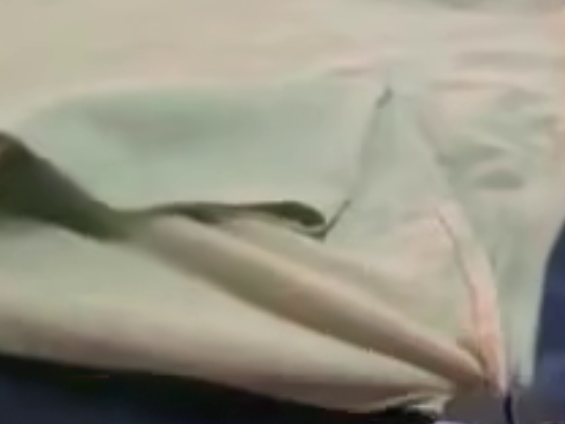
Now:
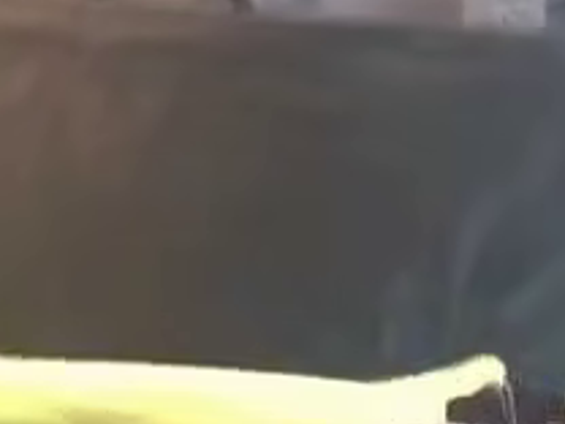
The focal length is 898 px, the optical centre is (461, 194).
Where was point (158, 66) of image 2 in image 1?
out of view
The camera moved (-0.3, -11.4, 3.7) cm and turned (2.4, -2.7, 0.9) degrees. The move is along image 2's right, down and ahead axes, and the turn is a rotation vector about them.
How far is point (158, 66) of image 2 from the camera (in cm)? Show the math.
In image 1: out of view, so can't triangulate
Estimated depth ≈ 51.8 cm
